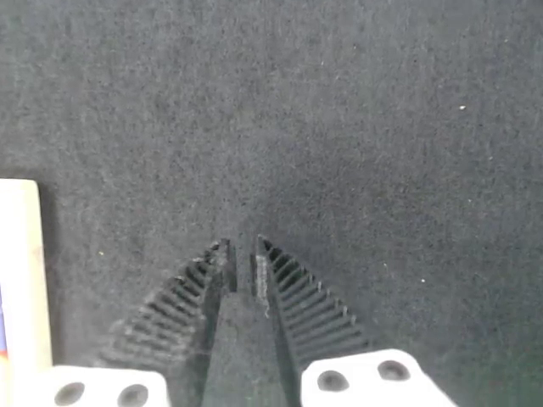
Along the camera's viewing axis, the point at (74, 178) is 13.4 cm out.
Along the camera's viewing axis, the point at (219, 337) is 14.1 cm out.
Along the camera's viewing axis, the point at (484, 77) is 12.9 cm out.
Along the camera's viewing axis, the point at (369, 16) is 12.6 cm out.
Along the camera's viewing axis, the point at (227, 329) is 14.1 cm out.
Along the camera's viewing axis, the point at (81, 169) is 13.3 cm out.
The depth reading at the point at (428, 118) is 13.1 cm.
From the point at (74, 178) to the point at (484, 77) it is 14.3 cm.
